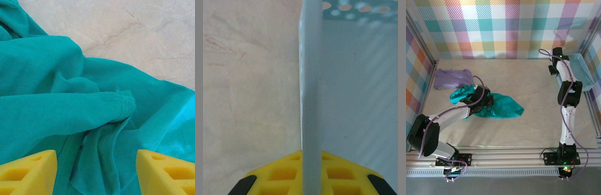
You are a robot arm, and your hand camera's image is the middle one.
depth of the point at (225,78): 11.6 cm
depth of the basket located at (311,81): 5.4 cm
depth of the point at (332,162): 7.3 cm
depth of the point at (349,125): 14.1 cm
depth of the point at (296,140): 13.3 cm
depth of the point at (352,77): 13.8 cm
